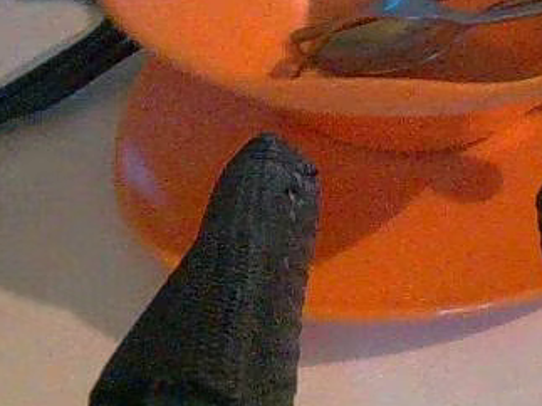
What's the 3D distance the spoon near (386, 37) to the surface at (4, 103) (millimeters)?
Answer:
151 mm or so.
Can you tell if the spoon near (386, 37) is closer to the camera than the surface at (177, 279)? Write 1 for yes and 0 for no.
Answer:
0
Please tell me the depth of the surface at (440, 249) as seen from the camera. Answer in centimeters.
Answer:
The surface at (440, 249) sits about 19.6 cm away.
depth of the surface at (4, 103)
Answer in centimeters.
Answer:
Looks like 28.1 cm.
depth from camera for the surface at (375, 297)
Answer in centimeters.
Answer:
Close to 18.3 cm.
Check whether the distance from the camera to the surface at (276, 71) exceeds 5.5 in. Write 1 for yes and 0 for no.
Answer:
1
